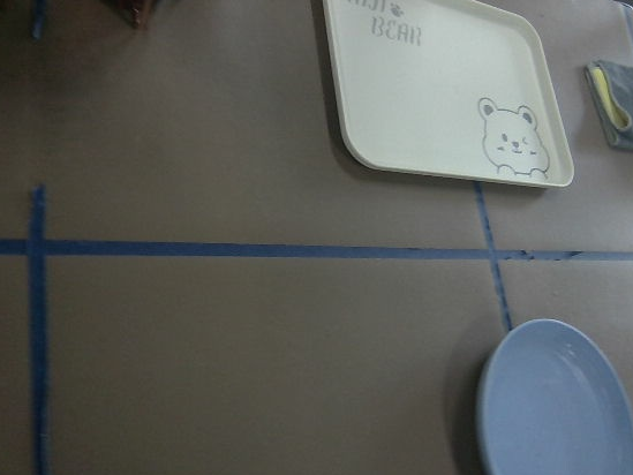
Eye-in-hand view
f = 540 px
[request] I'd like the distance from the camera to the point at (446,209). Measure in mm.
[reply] About 518 mm.
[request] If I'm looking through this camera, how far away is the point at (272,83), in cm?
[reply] About 45.6 cm.
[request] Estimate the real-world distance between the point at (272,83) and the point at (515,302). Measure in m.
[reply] About 0.312 m.
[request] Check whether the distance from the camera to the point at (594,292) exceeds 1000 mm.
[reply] No.
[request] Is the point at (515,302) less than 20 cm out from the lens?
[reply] No.
